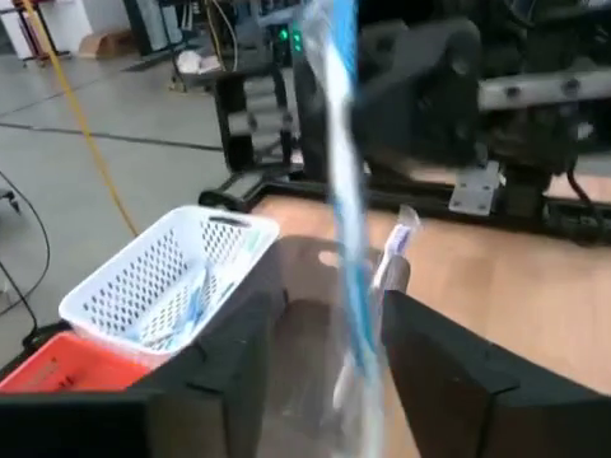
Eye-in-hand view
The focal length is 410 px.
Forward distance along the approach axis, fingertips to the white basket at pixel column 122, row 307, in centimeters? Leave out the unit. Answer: 28.3
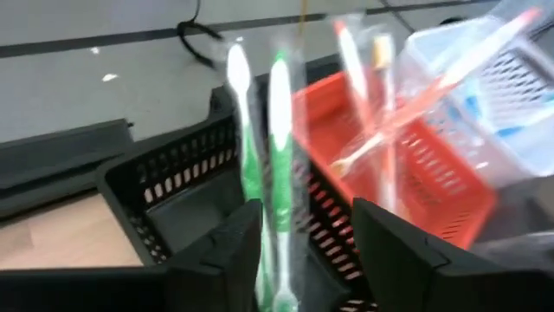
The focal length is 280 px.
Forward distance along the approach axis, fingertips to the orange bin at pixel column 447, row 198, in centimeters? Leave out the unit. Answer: 11.4
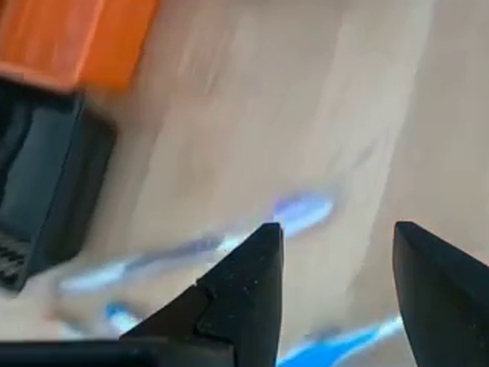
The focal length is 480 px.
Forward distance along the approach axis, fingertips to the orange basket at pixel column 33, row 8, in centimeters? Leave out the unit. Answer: 25.5
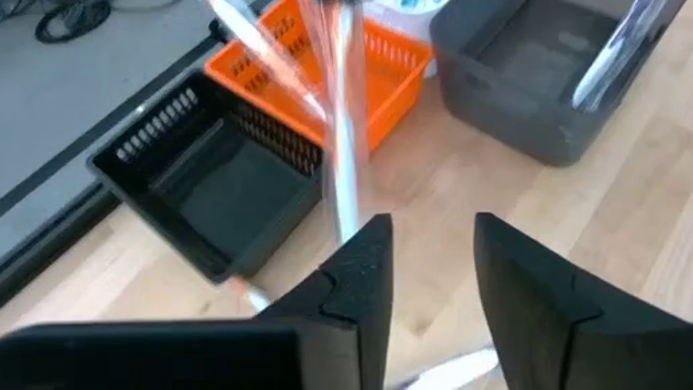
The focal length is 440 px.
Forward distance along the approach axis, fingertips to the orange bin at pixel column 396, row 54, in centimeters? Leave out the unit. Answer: 25.9
